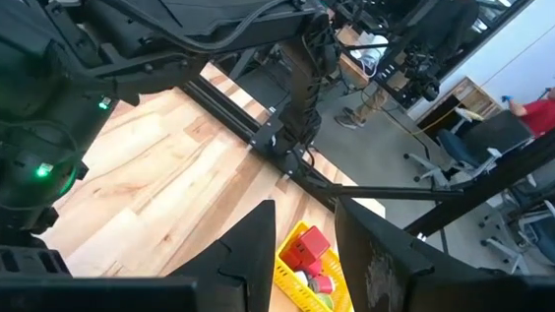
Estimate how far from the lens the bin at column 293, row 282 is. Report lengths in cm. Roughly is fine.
It's about 50 cm away.
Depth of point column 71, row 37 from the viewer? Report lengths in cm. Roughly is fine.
Estimated at 19 cm.
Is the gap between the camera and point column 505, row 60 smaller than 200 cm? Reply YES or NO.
NO
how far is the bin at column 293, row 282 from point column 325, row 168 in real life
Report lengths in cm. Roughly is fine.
Just about 42 cm.
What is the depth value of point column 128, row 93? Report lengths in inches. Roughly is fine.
Approximately 8 in.
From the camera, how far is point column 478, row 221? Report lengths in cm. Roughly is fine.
About 382 cm.
